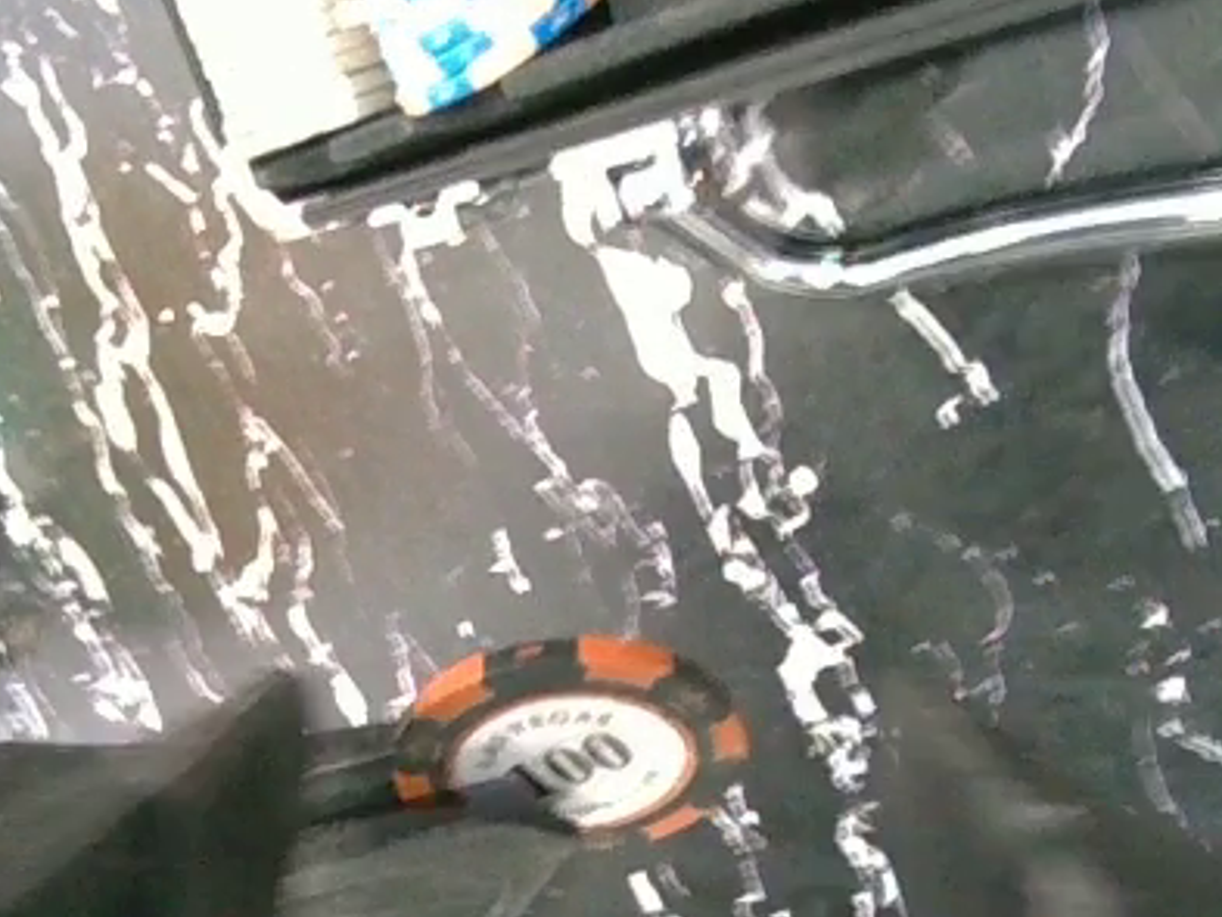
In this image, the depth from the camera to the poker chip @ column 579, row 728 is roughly 14.7 centimeters.
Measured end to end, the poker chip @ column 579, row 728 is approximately 3.6 centimeters.
